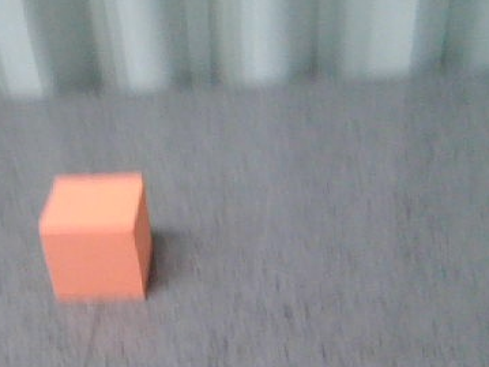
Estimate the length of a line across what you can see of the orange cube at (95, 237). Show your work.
Actual span ≈ 8.5 cm
Endpoints: (94, 175), (97, 298)
Span in the image = √((97 - 94)² + (298 - 175)²) = 123 px
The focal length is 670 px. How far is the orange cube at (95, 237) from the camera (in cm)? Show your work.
Distance from the camera = focal length × actual span / span in the image = 670 × 8.5 / 123 = 46.3 cm
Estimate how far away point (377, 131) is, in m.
0.61
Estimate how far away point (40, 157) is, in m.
0.62
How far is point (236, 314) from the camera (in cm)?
43.3
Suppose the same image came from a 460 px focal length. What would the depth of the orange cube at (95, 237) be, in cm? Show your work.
Distance from the camera = focal length × actual span / span in the image = 460 × 8.5 / 123 = 31.8 cm
